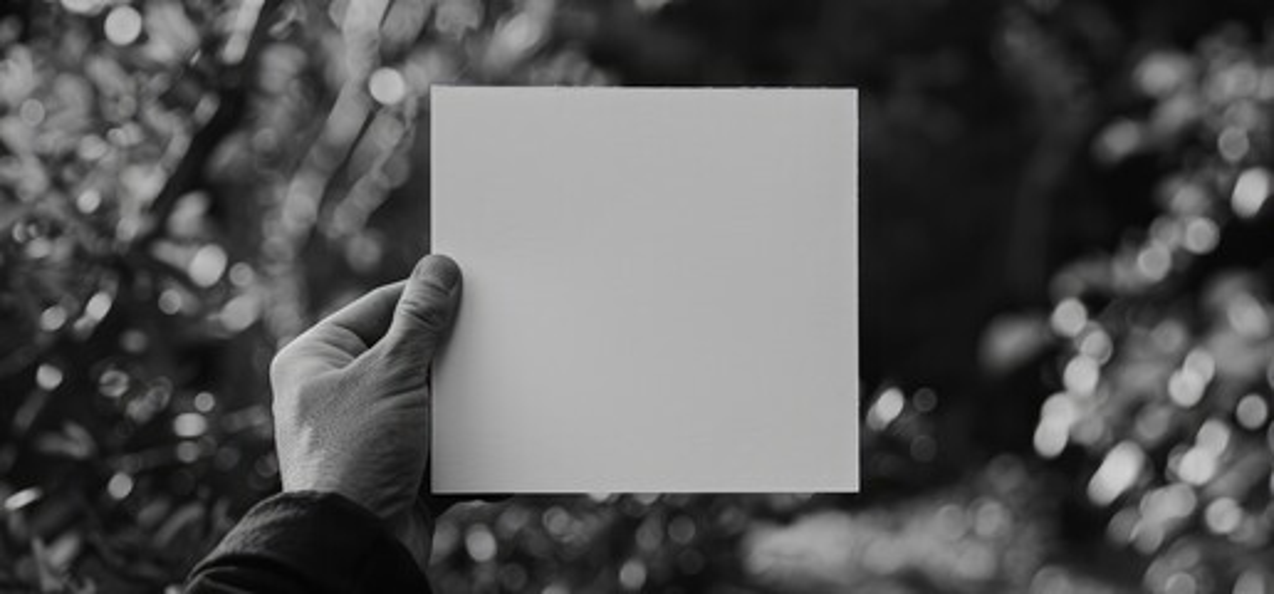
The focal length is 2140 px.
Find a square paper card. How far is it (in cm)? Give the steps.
Location: (649, 290)
Endpoints: (436, 251), (857, 320)
Apparent size = √((857 - 436)² + (320 - 251)²) = 427 px
Actual size ≈ 20.5 cm
Depth = focal length × actual size / apparent size = 2140 × 20.5 / 427 = 102.7 cm
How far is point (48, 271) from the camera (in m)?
1.278
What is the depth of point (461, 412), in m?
1.004
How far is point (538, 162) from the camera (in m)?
1.025
